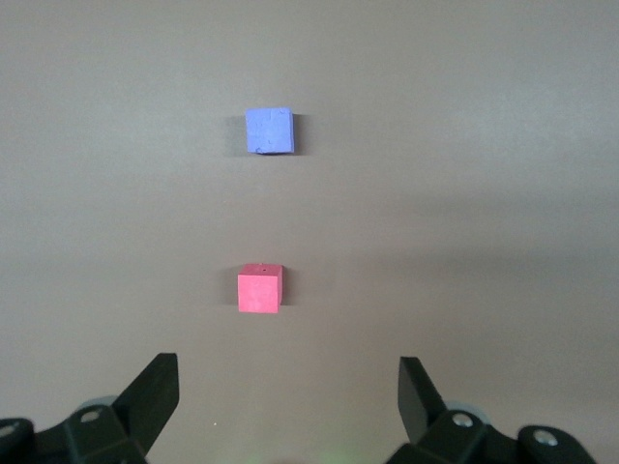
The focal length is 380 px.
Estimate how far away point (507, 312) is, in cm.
61.6
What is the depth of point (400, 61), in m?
0.55
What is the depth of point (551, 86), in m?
0.55
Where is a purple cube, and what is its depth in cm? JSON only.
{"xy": [269, 125], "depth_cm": 51.5}
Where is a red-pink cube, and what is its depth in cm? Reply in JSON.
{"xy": [258, 279], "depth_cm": 55.8}
